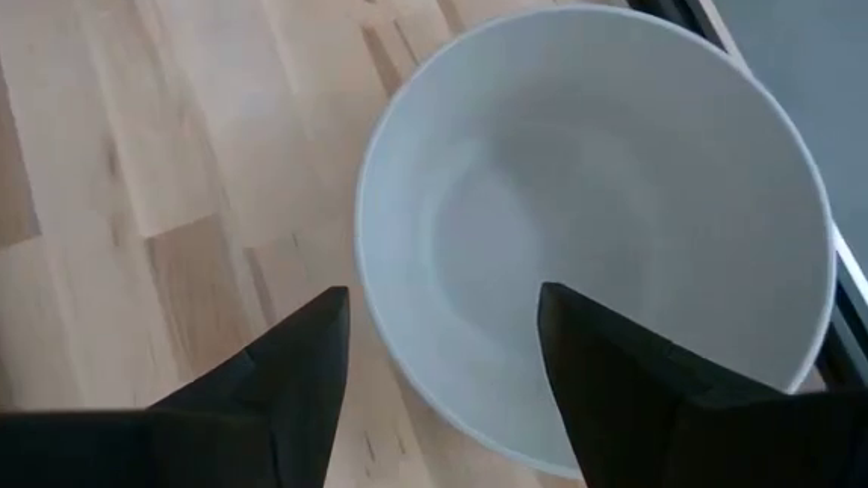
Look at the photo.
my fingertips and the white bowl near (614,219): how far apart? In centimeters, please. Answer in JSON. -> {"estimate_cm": 16.4}
